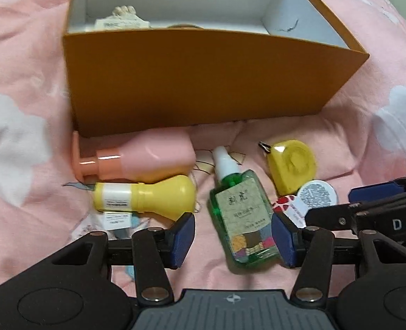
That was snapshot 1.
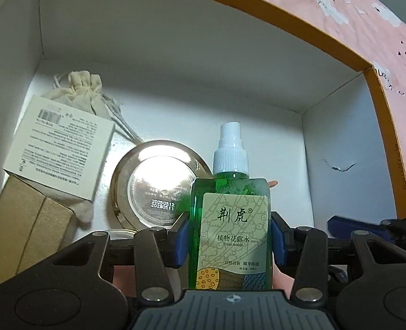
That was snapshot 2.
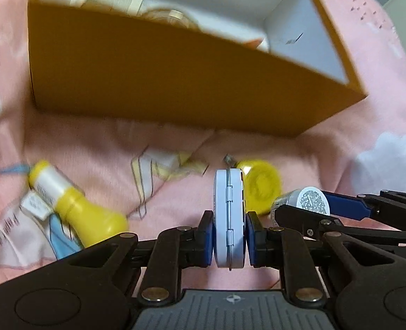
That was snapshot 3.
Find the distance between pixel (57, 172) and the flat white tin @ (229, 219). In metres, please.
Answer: 0.127 m
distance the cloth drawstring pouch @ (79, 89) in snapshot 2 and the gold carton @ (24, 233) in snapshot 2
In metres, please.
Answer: 0.109 m
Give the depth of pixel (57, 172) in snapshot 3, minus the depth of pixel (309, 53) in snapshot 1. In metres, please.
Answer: -0.038 m
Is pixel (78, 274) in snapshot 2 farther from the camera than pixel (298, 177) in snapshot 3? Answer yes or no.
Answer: no
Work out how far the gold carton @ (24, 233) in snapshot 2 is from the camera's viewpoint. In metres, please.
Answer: 0.104 m
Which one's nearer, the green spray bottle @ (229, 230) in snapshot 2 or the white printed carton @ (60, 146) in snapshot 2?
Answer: the green spray bottle
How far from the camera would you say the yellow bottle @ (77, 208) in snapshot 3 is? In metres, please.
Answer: 0.162 m
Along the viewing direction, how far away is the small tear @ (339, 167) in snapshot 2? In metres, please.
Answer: 0.232 m
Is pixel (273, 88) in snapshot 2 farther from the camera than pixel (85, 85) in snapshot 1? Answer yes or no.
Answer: yes
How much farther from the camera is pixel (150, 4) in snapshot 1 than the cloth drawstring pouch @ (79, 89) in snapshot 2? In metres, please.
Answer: 0.151 m
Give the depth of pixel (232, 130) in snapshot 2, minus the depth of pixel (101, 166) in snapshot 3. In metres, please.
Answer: -0.035 m
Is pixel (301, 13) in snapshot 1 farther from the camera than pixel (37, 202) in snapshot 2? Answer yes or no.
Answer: yes
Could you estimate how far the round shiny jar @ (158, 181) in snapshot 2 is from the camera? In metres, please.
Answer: 0.176 m
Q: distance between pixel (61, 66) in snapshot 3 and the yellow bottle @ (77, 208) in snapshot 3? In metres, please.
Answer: 0.094 m
